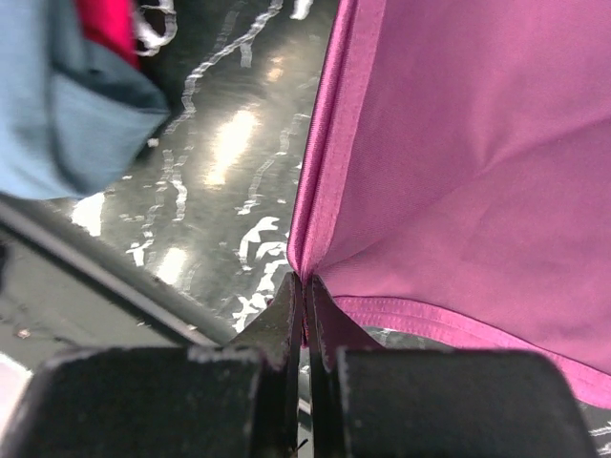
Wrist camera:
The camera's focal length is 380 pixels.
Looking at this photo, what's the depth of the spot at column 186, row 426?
2.9 centimetres

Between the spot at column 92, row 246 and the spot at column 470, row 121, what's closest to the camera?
The spot at column 470, row 121

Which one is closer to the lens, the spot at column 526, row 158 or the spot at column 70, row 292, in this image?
The spot at column 526, row 158

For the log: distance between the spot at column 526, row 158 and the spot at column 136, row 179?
20.4 centimetres

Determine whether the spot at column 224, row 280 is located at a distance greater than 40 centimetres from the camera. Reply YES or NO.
NO

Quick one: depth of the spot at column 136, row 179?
21.8 centimetres

